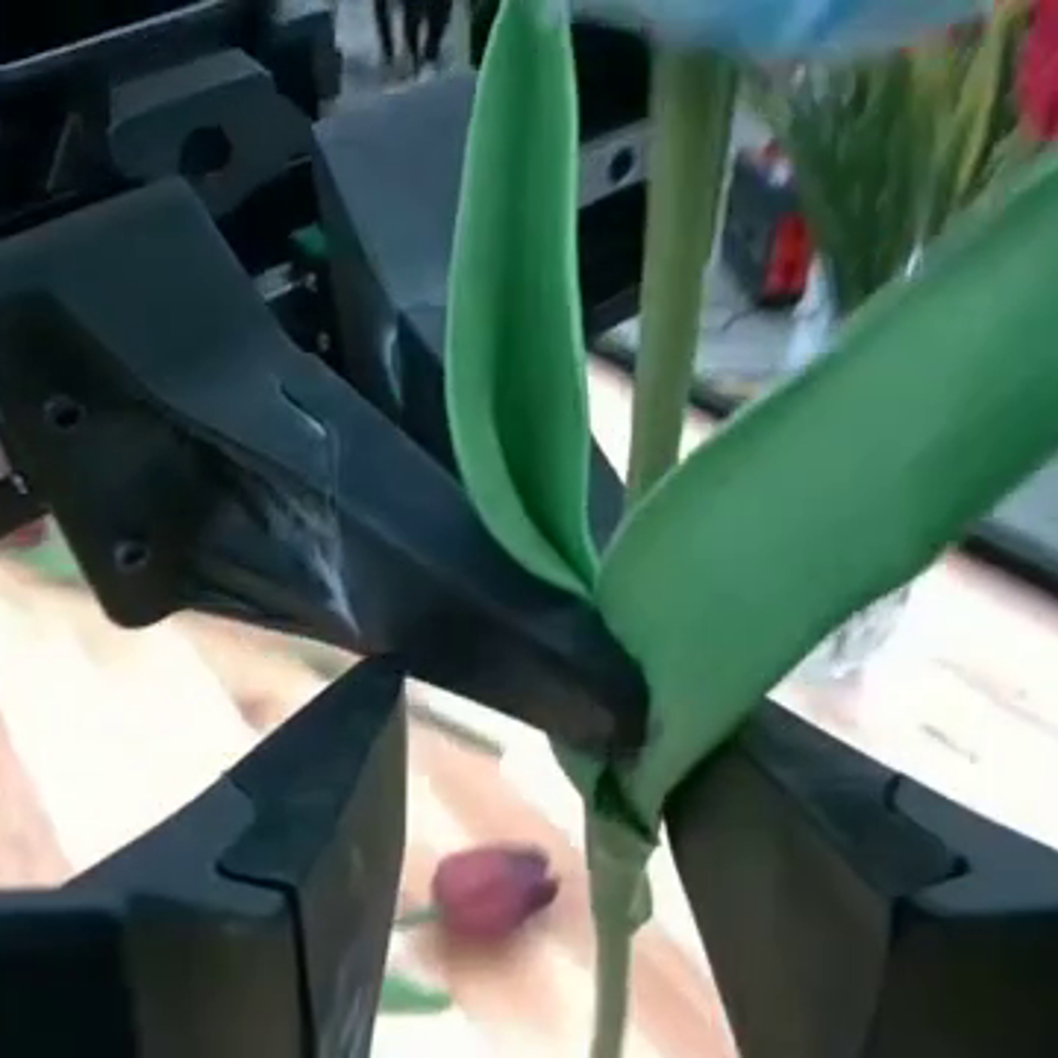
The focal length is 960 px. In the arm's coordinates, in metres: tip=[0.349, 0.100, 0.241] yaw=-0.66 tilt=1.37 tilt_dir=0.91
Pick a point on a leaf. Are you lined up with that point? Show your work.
Leaf: at (871, 412)
Spot straight below the gripper: (536, 690)
Error right in the picture: about 0.021 m
Error up in the picture: about -0.018 m (as if seen from straight overhead; perspective puts the point's pixel above the landing spot)
Picture right, in the arm's axes = (cos(yaw), sin(yaw)) = (cos(-0.66), sin(-0.66)) = (0.790, -0.613)
Picture up, in the arm's axes = (-sin(yaw), cos(yaw)) = (0.613, 0.790)
Move = error right * picture right + error up * picture up = 0.021 * (0.790, -0.613) + (-0.018) * (0.613, 0.790) = (0.006, -0.027) m
Target = tip + move = (0.349, 0.100) + (0.006, -0.027) = (0.355, 0.073) m
Distance to move = sqrt(0.006^2 + (-0.027)^2) = 0.028 m
Lined up (within 0.02 m)? 0.028 >= 0.02, so no
